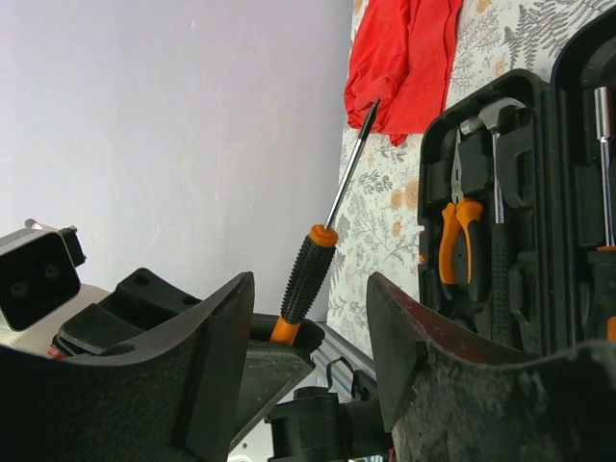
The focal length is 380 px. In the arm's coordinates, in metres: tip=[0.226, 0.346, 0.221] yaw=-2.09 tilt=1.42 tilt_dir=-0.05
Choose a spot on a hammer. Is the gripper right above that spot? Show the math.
Hammer: at (503, 329)
Going straight down, the gripper lands at: (309, 282)
Gap right in the image ≈ -0.098 m (measured parallel to the ground, though from here the point appears right of the landing spot)
Gap up in the image ≈ -0.024 m
Image right, in the arm's axes = (cos(yaw), sin(yaw)) = (cos(-2.09), sin(-2.09)) = (-0.496, -0.868)
Image up, in the arm's axes = (-sin(yaw), cos(yaw)) = (0.868, -0.496)
Move = gap right × image right + gap up × image up = -0.098 × (-0.496, -0.868) + (-0.024) × (0.868, -0.496) = (0.028, 0.097) m
New position = tip + move = (0.226, 0.346) + (0.028, 0.097) = (0.254, 0.443) m
Length of the move = √(0.028² + 0.097²) = 0.101 m
Lined up (within 0.02 m)? 0.101 ≥ 0.02, so no
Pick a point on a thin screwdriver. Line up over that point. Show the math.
Thin screwdriver: at (318, 250)
Going straight down, the gripper lands at: (309, 282)
Gap right in the image ≈ 0.015 m
Gap up in the image ≈ 0.011 m
Image right, in the arm's axes = (cos(yaw), sin(yaw)) = (cos(-2.09), sin(-2.09)) = (-0.496, -0.868)
Image up, in the arm's axes = (-sin(yaw), cos(yaw)) = (0.868, -0.496)
Move = gap right × image right + gap up × image up = 0.015 × (-0.496, -0.868) + 0.011 × (0.868, -0.496) = (0.002, -0.018) m
New position = tip + move = (0.226, 0.346) + (0.002, -0.018) = (0.228, 0.328) m
Length of the move = √(0.002² + (-0.018)²) = 0.018 m
Lined up to begin with (within 0.02 m)? 0.018 < 0.02, so yes
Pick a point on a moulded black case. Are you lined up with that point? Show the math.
Moulded black case: at (549, 164)
Going straight down, the gripper lands at: (309, 282)
Gap right in the image ≈ -0.035 m (measured parallel to the ground, though from here the point appears right of the landing spot)
Gap up in the image ≈ 0.089 m
Image right, in the arm's axes = (cos(yaw), sin(yaw)) = (cos(-2.09), sin(-2.09)) = (-0.496, -0.868)
Image up, in the arm's axes = (-sin(yaw), cos(yaw)) = (0.868, -0.496)
Move = gap right × image right + gap up × image up = -0.035 × (-0.496, -0.868) + 0.089 × (0.868, -0.496) = (0.095, -0.014) m
New position = tip + move = (0.226, 0.346) + (0.095, -0.014) = (0.321, 0.332) m
Length of the move = √(0.095² + (-0.014)²) = 0.096 m
Lined up (within 0.02 m)? 0.096 ≥ 0.02, so no
